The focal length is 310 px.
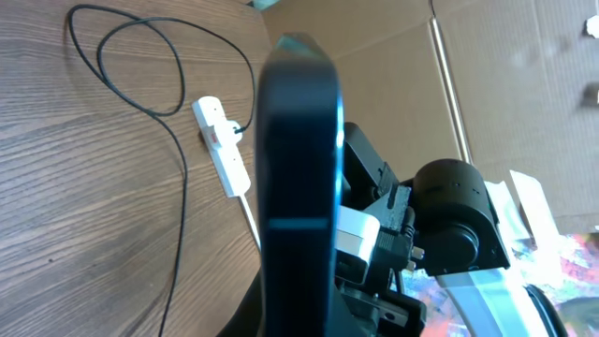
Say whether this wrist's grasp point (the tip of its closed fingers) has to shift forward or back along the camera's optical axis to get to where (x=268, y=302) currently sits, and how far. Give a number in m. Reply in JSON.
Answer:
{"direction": "back", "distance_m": 0.037}

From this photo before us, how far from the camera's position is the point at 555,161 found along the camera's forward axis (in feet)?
2.347

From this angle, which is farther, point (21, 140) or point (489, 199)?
point (21, 140)

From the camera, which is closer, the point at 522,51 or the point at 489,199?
the point at 489,199

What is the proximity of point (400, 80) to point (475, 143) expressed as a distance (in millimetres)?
252

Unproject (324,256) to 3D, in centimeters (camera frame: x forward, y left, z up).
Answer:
(5.5, -0.4, -1.6)

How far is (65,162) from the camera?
386 millimetres

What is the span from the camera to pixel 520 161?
0.744 m

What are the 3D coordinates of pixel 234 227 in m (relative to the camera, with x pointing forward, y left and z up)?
(0.623, 0.135, -0.121)

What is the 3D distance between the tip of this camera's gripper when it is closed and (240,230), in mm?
562

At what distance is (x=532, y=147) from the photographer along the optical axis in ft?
2.381

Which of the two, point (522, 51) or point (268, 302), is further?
point (522, 51)

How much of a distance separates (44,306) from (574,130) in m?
1.004

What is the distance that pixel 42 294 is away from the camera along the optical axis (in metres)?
0.340

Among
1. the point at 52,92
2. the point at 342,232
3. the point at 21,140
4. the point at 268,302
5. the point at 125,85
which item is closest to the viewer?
the point at 268,302

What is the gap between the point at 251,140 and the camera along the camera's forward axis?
2.421 feet

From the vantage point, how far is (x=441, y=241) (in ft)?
0.686

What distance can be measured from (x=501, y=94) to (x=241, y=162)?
24.89 inches

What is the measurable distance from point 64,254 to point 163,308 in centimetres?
16.2

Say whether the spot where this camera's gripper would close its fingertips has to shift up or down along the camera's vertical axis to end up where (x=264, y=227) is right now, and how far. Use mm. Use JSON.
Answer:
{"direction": "up", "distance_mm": 24}

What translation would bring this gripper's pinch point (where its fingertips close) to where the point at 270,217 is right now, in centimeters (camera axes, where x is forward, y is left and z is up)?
(-4.4, 0.4, 2.6)

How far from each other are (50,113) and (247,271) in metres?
0.430

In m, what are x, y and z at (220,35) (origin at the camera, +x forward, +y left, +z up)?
(0.717, 0.189, 0.317)

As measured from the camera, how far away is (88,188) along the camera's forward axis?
15.87 inches

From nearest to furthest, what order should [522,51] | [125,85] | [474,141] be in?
[125,85] → [522,51] → [474,141]

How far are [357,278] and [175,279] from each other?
0.412 metres

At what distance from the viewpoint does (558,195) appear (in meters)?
0.732
